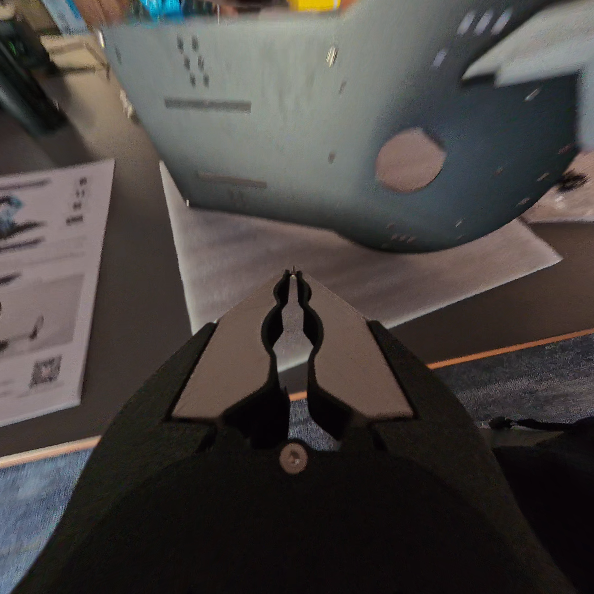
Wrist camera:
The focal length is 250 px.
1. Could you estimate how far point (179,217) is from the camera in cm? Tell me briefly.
Relative to the camera, point (179,217) sits at a depth of 25.5 cm.
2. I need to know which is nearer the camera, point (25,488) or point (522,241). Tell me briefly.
Comparing how far point (25,488) and point (522,241) are from the camera, the nearer is point (522,241).
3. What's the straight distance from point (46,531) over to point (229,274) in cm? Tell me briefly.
The actual distance between point (46,531) and point (229,274) is close to 151.6 cm.
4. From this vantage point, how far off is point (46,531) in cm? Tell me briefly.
In this image, the depth of point (46,531) is roughly 97.6 cm.
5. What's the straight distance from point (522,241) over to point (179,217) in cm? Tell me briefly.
Measured point to point, point (522,241) and point (179,217) are 32.9 cm apart.
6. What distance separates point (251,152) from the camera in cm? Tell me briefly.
Along the camera's viewing axis, point (251,152) is 18.6 cm out.
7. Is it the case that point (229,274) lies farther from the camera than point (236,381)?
Yes.
